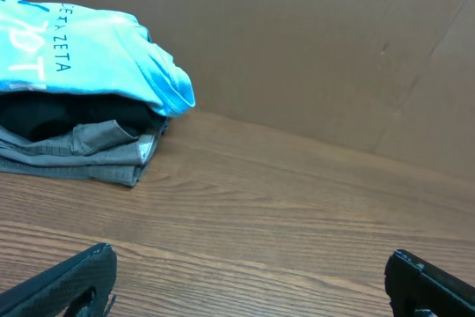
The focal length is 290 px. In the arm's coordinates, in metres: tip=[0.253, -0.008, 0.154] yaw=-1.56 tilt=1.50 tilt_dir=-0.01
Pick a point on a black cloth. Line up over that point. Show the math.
Black cloth: pixel (36, 114)
Where the gripper would land: below the image
Offset right in the image ≈ -0.215 m
Offset up in the image ≈ 0.223 m
Image right, in the arm's axes = (cos(yaw), sin(yaw)) = (cos(-1.56), sin(-1.56)) = (0.011, -1.000)
Image up, in the arm's axes = (-sin(yaw), cos(yaw)) = (1.000, 0.011)
Move = offset right · image right + offset up · image up = -0.215 · (0.011, -1.000) + 0.223 · (1.000, 0.011) = (0.221, 0.217) m
Target = tip + move = (0.253, -0.008) + (0.221, 0.217) = (0.474, 0.209) m
Length of the move = √(0.221² + 0.217²) = 0.310 m
Lined up before moving (within 0.02 m)? 0.310 ≥ 0.02, so no
